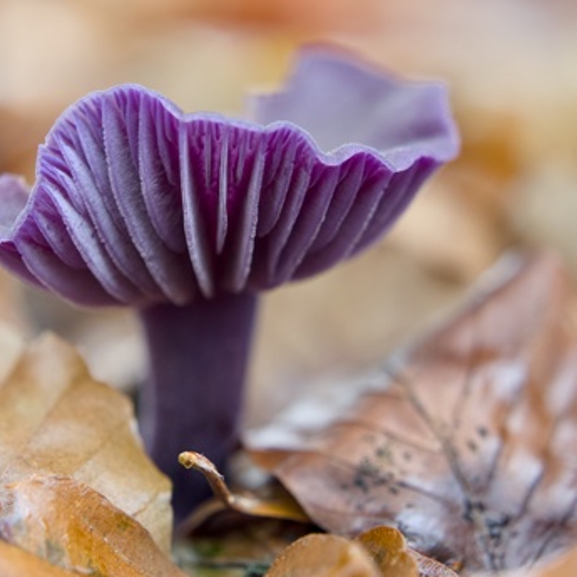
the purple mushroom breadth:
3 cm
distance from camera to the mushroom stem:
13 cm
